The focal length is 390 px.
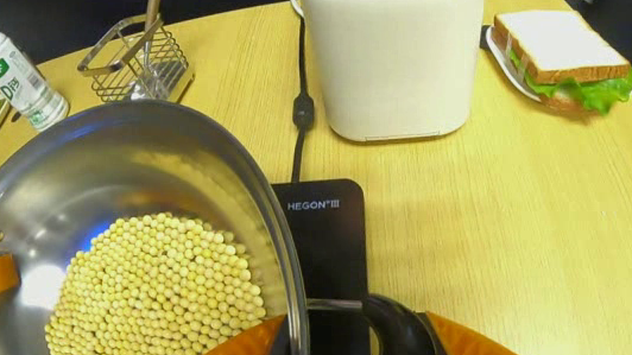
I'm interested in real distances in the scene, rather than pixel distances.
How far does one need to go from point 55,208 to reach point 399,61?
265mm

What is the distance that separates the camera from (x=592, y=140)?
10.14 inches

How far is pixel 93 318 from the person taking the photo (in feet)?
0.660

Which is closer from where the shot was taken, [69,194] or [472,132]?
[69,194]

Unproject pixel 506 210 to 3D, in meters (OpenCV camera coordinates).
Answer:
(0.136, 0.029, 0.250)

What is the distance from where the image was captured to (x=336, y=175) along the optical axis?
307mm

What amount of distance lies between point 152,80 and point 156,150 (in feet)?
0.684

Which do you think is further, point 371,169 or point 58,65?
point 58,65

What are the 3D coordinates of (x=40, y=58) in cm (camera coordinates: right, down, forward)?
(-63.7, -28.6, 66.2)

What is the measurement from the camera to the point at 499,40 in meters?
0.313

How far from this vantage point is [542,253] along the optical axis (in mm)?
224

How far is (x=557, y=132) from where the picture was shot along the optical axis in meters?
0.272

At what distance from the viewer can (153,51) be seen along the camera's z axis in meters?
0.366

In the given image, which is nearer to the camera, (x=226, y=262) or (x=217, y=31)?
(x=226, y=262)

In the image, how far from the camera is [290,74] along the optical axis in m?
0.403

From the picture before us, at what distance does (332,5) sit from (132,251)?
211mm

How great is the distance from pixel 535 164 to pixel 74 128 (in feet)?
1.088
